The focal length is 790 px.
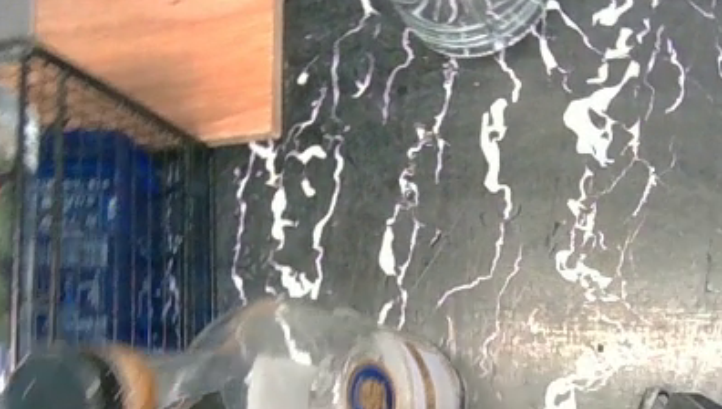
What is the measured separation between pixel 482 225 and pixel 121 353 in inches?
10.23

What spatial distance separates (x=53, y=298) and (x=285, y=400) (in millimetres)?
149

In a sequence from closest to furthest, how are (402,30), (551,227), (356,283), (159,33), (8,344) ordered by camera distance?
(8,344), (551,227), (356,283), (402,30), (159,33)

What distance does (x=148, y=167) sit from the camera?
1.614 feet

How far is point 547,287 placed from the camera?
40.9 cm

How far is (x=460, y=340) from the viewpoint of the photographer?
41.8 cm

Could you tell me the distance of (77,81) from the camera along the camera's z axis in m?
0.398

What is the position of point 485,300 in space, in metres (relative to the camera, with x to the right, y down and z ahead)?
(0.068, 0.052, 0.419)

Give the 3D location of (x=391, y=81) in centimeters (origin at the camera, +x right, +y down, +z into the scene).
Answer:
(1.9, -7.0, 47.2)

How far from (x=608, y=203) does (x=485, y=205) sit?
0.066 m

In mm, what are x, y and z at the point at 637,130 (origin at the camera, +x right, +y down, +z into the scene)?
(147, -39, 414)

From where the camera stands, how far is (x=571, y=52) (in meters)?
0.438

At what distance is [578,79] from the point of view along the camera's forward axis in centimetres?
43.2

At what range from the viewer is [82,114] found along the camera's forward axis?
1.454 feet

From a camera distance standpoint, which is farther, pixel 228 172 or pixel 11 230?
pixel 228 172

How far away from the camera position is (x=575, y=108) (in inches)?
16.87

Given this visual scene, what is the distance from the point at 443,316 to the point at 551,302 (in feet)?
0.193

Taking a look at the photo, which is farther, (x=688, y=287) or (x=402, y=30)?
(x=402, y=30)

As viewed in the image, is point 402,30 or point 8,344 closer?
point 8,344

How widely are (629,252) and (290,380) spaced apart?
0.216m

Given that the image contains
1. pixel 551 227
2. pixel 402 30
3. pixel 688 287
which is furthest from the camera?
pixel 402 30

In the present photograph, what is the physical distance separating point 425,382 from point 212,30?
274 mm

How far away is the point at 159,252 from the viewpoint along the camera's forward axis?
492 millimetres
